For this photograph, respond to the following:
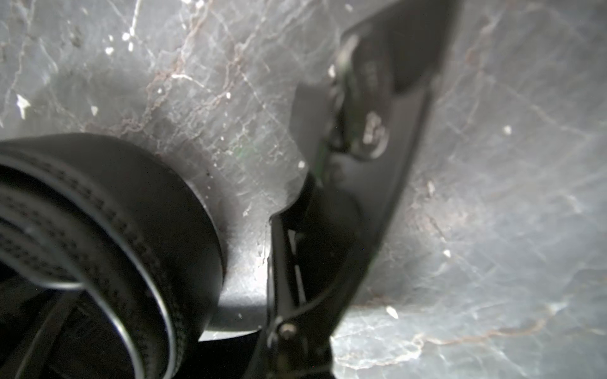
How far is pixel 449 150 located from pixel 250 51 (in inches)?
2.84

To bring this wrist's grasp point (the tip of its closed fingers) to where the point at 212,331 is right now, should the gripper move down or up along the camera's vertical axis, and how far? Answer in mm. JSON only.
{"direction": "down", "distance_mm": 25}

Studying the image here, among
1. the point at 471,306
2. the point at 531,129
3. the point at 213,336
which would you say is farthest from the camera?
the point at 213,336

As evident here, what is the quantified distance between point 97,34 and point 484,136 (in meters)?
0.143

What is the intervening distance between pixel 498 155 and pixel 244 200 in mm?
89

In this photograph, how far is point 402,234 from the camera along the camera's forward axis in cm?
7.9

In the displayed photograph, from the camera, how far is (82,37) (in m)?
0.086

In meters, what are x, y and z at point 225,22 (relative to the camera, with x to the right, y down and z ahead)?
(-0.023, -0.053, 0.072)

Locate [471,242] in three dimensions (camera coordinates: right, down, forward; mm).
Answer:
(62, 17, 74)

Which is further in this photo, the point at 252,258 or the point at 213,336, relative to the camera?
the point at 213,336

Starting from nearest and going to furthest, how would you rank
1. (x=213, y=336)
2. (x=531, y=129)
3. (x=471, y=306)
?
1. (x=531, y=129)
2. (x=471, y=306)
3. (x=213, y=336)

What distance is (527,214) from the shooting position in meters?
0.068

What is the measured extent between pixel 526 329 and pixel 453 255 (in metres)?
0.039

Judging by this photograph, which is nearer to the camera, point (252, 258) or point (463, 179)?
point (463, 179)

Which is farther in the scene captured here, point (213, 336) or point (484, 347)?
point (213, 336)

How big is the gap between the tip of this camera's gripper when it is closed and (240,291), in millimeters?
31

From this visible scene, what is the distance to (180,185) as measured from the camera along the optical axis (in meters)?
0.093

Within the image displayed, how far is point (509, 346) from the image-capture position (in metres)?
0.083

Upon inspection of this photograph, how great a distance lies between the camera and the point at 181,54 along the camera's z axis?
0.257 feet

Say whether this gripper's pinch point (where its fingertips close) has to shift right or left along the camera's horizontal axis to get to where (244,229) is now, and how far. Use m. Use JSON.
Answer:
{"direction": "left", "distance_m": 0.023}

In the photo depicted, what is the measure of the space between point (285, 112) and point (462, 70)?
0.054 metres

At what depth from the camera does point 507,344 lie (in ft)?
0.272

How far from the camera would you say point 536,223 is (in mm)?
68

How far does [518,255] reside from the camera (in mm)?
72

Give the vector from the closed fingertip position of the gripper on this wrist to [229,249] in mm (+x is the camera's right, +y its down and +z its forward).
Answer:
(-31, -24, 6)

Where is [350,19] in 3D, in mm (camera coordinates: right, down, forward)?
(17, -47, 63)

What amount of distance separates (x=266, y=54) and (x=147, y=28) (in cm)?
4.7
